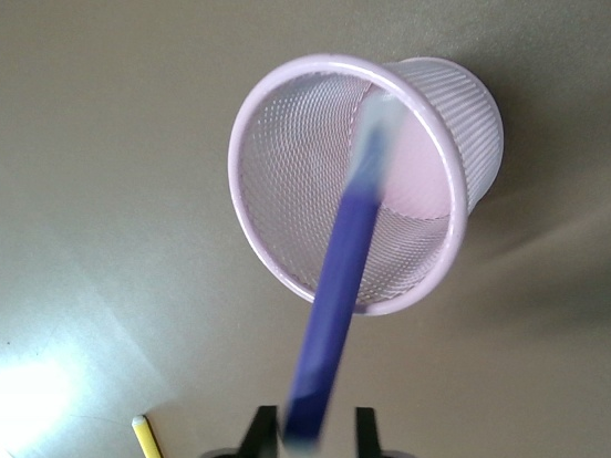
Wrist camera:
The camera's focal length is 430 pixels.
the dark purple pen long side = 5.0 inches
the dark purple pen - width = 0.6 inches
depth of the dark purple pen = 5.6 inches
